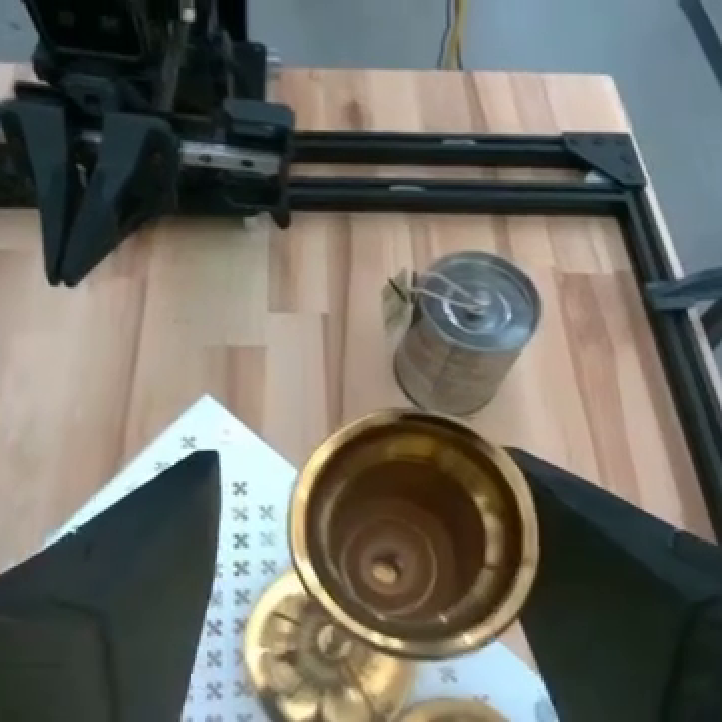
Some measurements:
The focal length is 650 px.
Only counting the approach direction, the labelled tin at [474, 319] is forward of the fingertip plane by 28.1 cm.
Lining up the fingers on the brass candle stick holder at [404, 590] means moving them 0.4 cm right and 0.5 cm down.
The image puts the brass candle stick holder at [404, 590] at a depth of 8.9 cm.
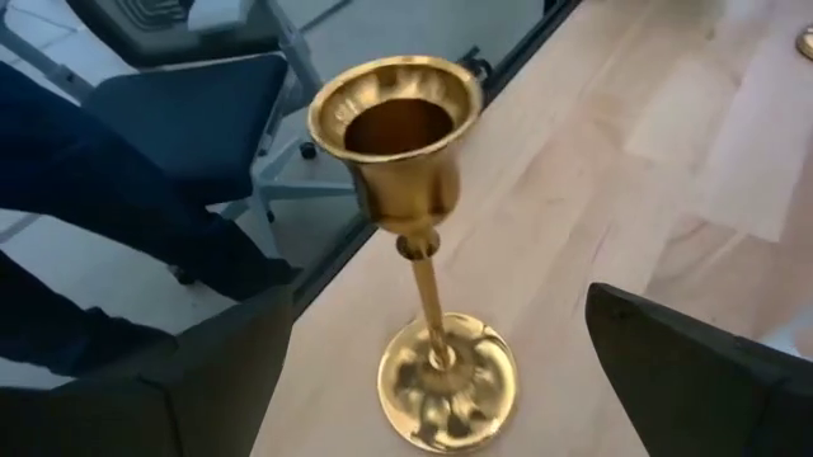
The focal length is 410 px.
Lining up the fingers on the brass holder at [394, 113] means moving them 1.2 cm left and 4.8 cm up.
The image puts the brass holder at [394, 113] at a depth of 9.0 cm.
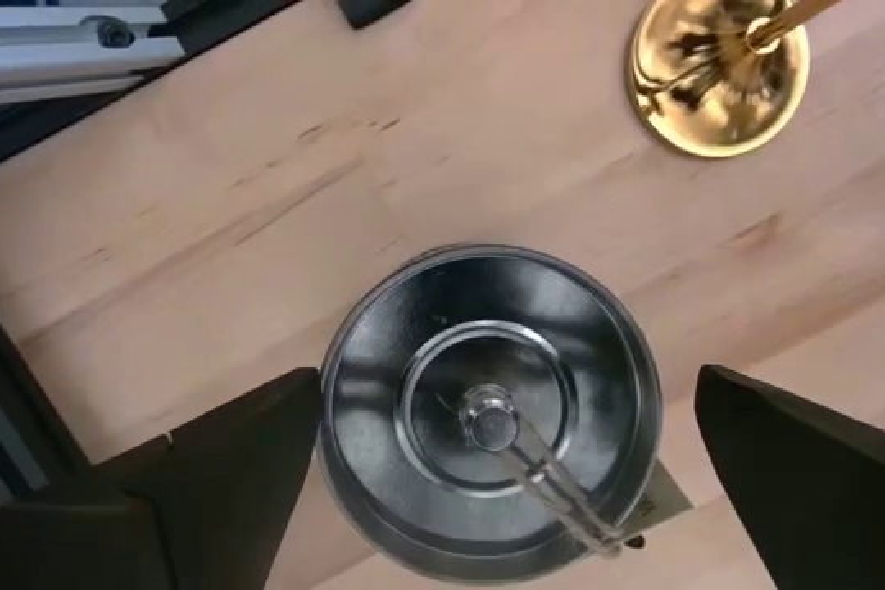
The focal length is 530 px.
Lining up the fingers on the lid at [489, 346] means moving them 0.5 cm left and 1.1 cm up.
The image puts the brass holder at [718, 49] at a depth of 18.7 cm.
